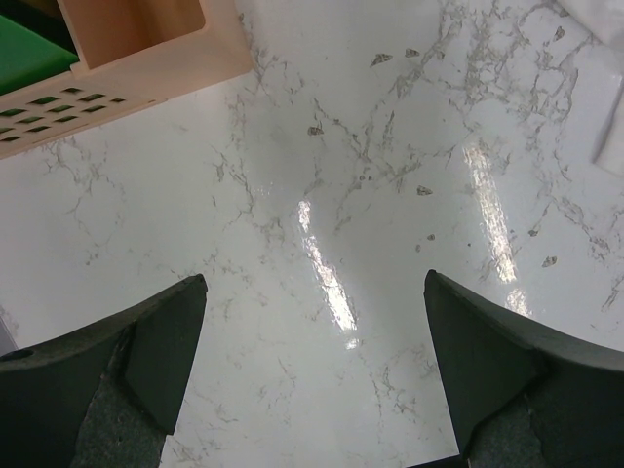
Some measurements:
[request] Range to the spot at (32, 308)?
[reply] Close to 303 millimeters.
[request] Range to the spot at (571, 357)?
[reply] Close to 69 millimeters.
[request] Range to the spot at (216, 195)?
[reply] Close to 275 millimeters.
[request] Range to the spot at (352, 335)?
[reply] Close to 292 millimeters.
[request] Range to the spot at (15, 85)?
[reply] Close to 180 millimeters.
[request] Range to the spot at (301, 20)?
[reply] Close to 246 millimeters.
